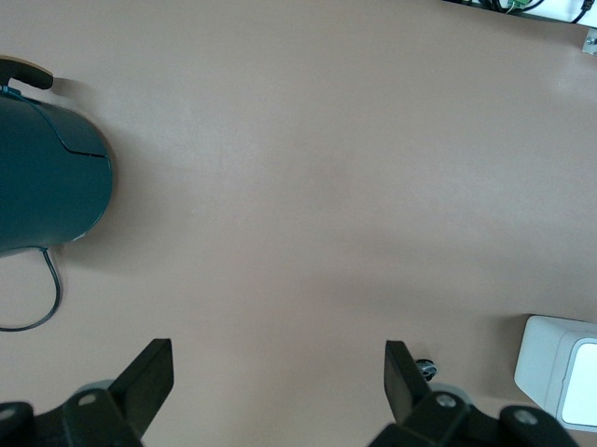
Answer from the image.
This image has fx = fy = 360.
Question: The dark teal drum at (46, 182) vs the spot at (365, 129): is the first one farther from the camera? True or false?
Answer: false

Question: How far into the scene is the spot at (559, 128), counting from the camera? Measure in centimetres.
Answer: 62.2 centimetres

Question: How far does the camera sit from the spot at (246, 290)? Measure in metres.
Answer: 0.636 metres

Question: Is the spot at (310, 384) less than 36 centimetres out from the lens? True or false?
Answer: false

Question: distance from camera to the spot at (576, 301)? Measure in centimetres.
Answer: 66.0 centimetres

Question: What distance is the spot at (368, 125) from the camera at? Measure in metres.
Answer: 0.610 metres

